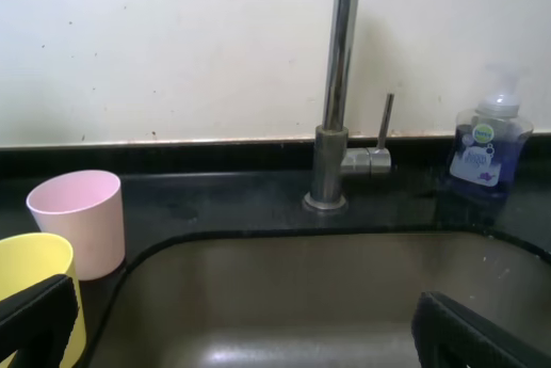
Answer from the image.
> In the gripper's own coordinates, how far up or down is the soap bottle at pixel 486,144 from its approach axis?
down by 8.0 cm
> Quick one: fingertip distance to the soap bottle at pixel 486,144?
42.6 cm
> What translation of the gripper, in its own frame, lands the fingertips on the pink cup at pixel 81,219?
left by 13.8 cm, down by 8.8 cm, forward by 16.5 cm
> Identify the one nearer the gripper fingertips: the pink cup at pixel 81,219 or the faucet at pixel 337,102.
the pink cup
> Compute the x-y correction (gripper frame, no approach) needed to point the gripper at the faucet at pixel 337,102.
right by 9.1 cm, down by 2.6 cm
